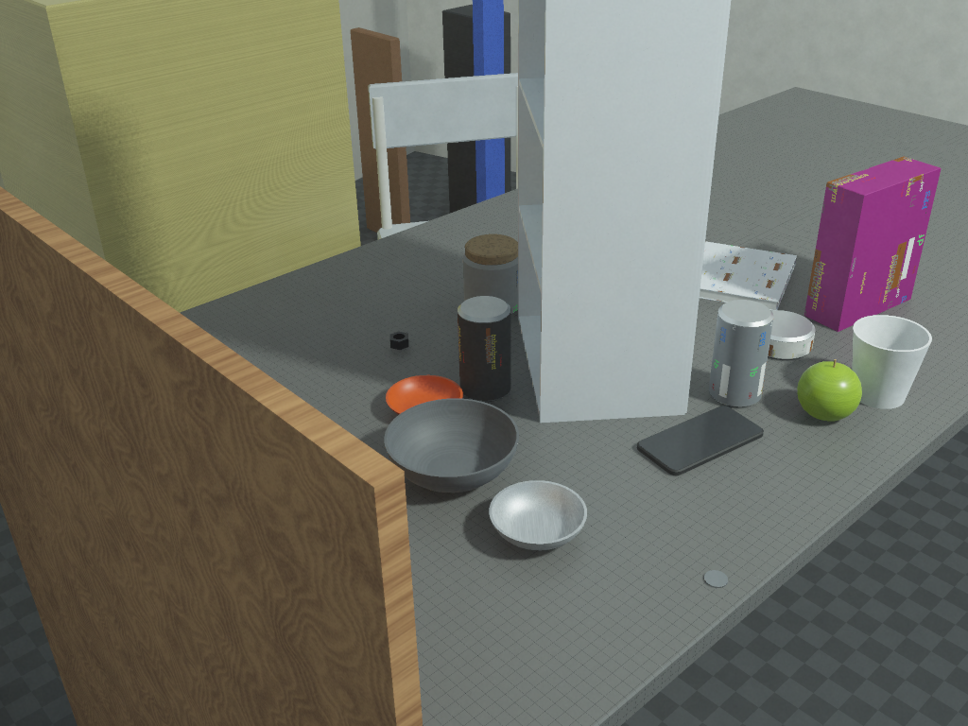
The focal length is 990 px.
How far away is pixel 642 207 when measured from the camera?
42.75 inches

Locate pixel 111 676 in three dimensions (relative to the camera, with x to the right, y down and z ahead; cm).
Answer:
(-47.7, 40.1, 127.3)

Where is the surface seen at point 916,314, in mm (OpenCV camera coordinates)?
(628, -71, 1444)

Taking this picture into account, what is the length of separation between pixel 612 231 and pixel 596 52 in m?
0.197

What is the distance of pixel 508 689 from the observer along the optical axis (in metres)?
0.875

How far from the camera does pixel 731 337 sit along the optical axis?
1197 mm

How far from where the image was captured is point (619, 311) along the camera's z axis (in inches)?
45.33

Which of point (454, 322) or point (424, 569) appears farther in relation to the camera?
point (454, 322)

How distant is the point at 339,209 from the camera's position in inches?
102.15

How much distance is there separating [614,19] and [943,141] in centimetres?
138.2

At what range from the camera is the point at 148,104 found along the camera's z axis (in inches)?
84.14

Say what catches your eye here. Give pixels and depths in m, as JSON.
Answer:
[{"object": "box", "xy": [870, 241], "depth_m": 1.351}, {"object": "coin", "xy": [716, 579], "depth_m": 0.985}]

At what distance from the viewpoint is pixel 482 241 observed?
1.443m

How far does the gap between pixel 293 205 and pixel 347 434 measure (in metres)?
2.018

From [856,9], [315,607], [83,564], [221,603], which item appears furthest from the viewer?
[856,9]

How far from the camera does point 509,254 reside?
1.408 meters

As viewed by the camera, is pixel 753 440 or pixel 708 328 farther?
pixel 708 328

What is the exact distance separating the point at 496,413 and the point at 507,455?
5.8 cm
